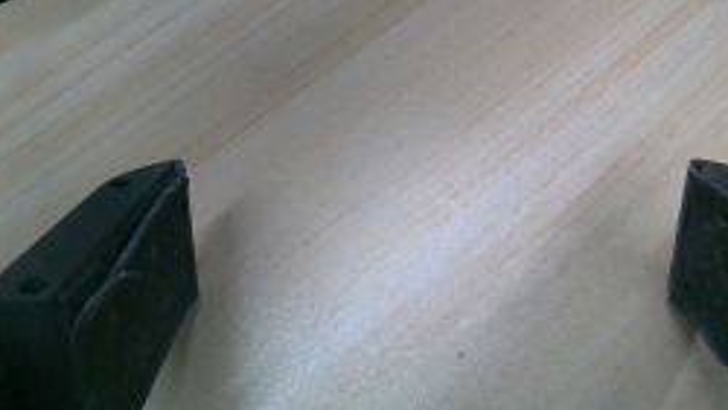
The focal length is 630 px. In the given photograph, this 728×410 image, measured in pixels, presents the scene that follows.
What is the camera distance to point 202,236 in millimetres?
109

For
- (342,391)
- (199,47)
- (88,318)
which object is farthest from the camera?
(199,47)

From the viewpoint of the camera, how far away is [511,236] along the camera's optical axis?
0.108 m

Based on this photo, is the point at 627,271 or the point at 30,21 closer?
the point at 627,271

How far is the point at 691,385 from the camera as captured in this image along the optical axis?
9.7cm

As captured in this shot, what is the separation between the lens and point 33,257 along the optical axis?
67 millimetres

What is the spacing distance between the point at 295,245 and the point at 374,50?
4.3 cm

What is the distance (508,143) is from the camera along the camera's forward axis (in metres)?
0.116

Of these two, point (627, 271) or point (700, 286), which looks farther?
point (627, 271)

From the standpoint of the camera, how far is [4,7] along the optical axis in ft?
0.424

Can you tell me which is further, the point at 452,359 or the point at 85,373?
the point at 452,359

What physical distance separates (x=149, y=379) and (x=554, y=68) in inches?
3.57

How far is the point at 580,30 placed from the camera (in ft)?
0.414

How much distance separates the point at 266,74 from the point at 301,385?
0.193 feet

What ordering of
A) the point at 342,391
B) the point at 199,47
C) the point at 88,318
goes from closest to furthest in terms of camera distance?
1. the point at 88,318
2. the point at 342,391
3. the point at 199,47

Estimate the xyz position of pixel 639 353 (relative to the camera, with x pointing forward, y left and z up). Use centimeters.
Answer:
(10.0, -4.3, -2.3)

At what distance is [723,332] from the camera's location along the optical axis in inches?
3.10

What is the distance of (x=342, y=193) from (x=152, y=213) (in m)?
0.039

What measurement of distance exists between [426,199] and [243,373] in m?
0.042

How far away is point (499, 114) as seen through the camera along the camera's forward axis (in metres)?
0.118

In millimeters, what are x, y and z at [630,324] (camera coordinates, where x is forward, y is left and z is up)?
(101, -42, -19)

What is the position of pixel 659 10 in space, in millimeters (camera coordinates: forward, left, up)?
(128, -62, 41)
